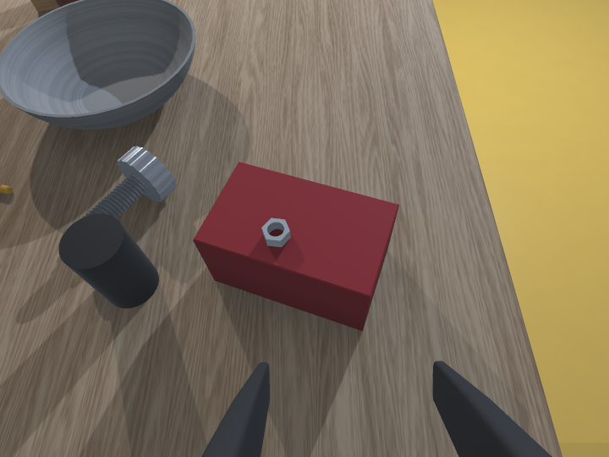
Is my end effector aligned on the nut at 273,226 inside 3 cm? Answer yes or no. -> No
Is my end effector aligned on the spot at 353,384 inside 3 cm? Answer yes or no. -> No
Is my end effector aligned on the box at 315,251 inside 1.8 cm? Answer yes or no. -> No
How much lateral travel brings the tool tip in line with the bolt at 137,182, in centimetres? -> Left: 16.1 cm
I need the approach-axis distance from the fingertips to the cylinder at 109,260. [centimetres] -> 9.7 cm
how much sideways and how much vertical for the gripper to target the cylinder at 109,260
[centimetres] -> Left: 14.5 cm / up: 3.0 cm
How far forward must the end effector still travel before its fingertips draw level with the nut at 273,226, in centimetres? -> 10.8 cm
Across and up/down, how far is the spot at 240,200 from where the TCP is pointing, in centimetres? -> Left: 6.6 cm / up: 6.6 cm
